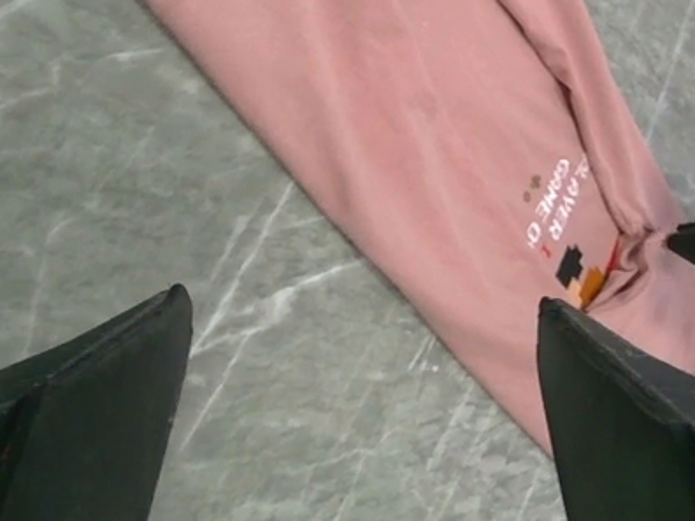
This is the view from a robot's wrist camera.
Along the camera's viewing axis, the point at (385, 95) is 37.6 cm out.
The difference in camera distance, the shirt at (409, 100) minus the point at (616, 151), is -14.6 cm.
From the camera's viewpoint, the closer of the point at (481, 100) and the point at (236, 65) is the point at (236, 65).
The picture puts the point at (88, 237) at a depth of 27.9 cm.
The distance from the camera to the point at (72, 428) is 9.9 cm.
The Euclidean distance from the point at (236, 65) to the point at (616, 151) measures 34.3 cm.
